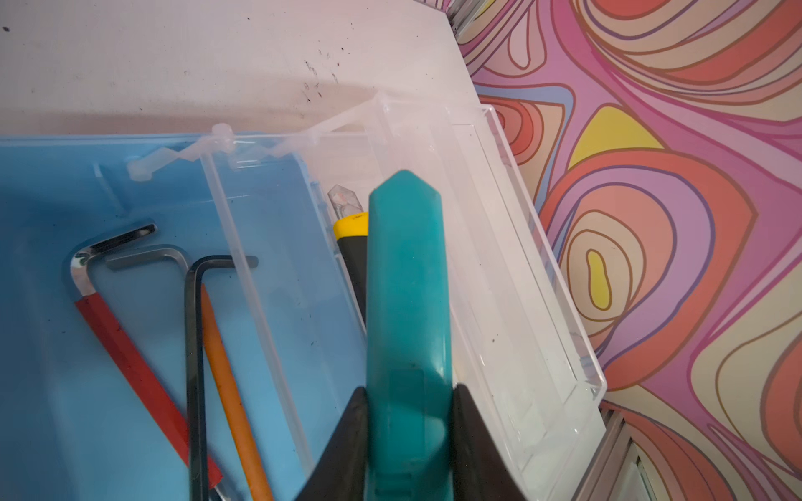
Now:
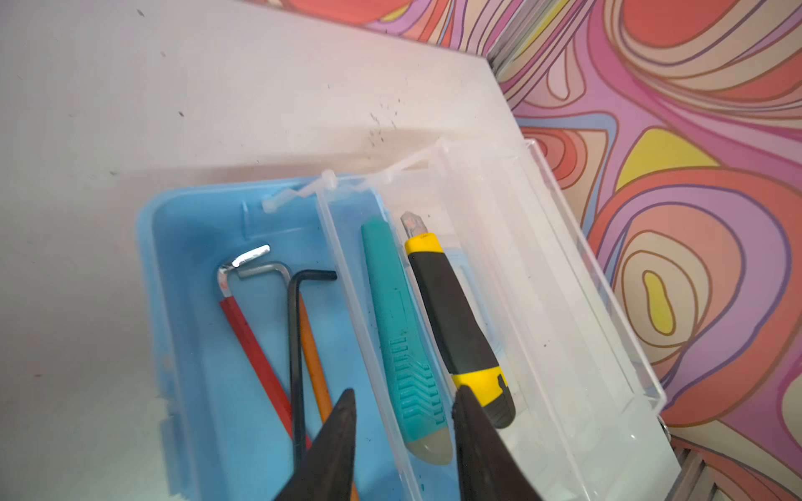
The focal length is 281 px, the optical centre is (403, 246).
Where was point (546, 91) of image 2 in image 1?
[507, 57]
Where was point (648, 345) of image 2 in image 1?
[586, 319]
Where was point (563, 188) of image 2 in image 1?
[519, 164]
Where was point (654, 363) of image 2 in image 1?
[591, 336]
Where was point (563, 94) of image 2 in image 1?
[523, 62]
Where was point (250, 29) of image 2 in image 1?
out of view
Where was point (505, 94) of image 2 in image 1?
[465, 57]
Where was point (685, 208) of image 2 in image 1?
[630, 189]
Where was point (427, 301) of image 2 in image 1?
[361, 296]
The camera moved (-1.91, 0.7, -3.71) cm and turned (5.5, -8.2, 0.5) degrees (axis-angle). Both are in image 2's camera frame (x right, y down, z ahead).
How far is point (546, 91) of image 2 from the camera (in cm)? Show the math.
Same point in image 1: (507, 57)
Lens distortion: small, but non-square pixels can throw off triangulation
Estimated depth ≈ 54.4 cm
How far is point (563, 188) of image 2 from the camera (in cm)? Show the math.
Same point in image 1: (519, 164)
Lens distortion: small
Corrected for the turn = (519, 164) rotated by (-5.5, 8.2, -0.5) degrees = (565, 187)
Disparity in x = 565 - 563 = 2 px, too small to triangulate
Estimated depth ≈ 54.4 cm
